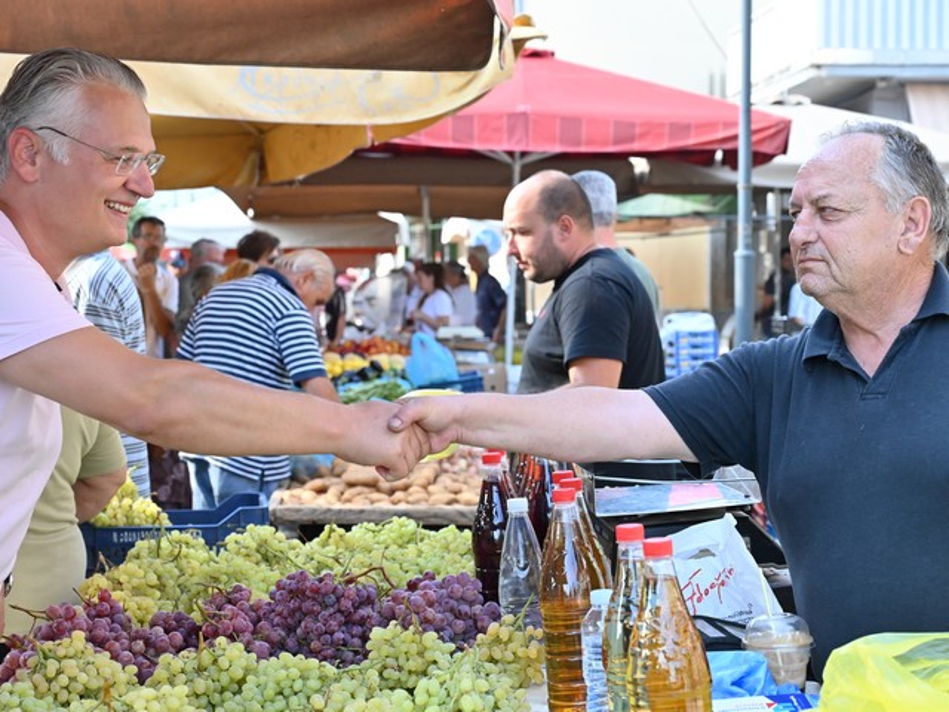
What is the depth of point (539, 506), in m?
3.16
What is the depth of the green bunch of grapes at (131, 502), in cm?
391.4
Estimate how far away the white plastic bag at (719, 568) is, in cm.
259.4
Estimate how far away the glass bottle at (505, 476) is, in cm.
293.9
